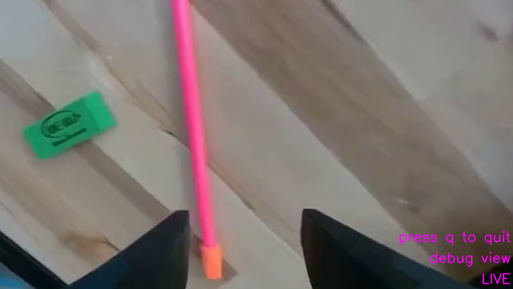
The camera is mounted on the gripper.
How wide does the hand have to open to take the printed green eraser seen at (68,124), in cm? 2.0 cm.
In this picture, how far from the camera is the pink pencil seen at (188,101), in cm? 17.0 cm.
